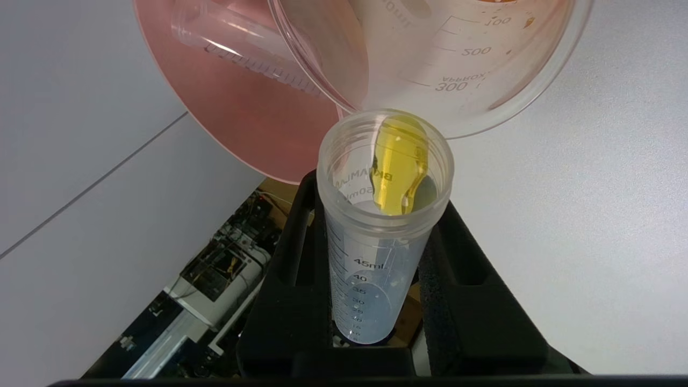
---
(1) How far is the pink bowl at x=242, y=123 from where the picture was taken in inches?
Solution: ~10.5 in
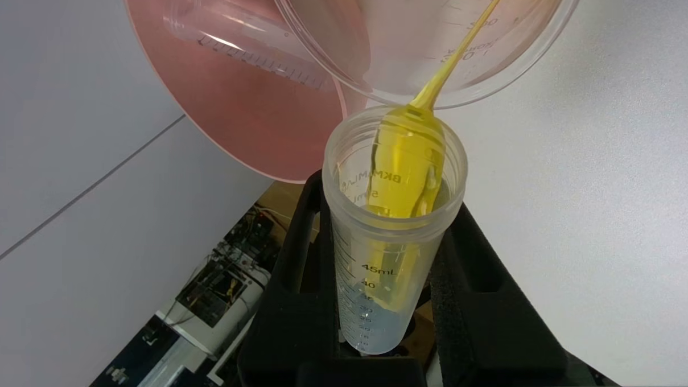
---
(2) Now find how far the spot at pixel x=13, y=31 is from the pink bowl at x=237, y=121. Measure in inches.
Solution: ~5.5 in
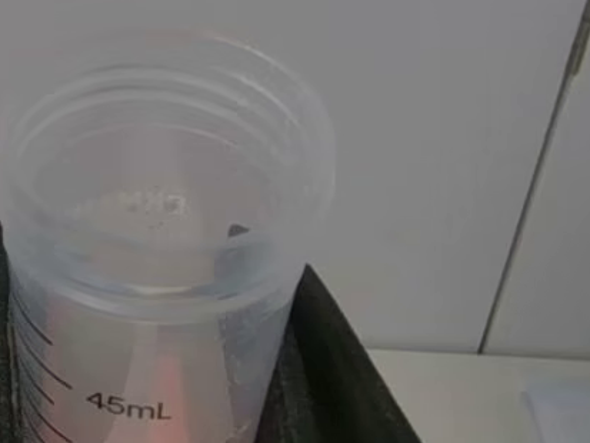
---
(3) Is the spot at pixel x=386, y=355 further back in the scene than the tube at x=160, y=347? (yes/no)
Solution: Yes
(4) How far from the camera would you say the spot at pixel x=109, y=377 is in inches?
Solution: ~3.8 in
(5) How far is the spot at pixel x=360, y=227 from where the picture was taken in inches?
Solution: ~17.6 in
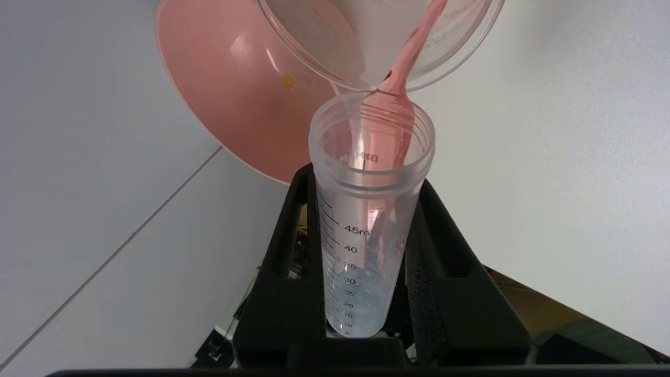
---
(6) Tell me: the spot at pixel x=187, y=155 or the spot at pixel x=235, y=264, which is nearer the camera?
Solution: The spot at pixel x=187, y=155
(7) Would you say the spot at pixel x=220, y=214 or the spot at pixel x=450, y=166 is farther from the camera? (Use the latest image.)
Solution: The spot at pixel x=220, y=214
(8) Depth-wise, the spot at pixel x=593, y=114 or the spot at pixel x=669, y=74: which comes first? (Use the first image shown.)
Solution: The spot at pixel x=669, y=74
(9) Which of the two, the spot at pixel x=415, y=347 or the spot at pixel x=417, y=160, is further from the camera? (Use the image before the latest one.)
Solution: The spot at pixel x=415, y=347
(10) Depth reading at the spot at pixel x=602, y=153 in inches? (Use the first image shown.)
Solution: ~7.5 in
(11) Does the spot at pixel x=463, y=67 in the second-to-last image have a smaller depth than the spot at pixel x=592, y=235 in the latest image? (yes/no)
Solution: No
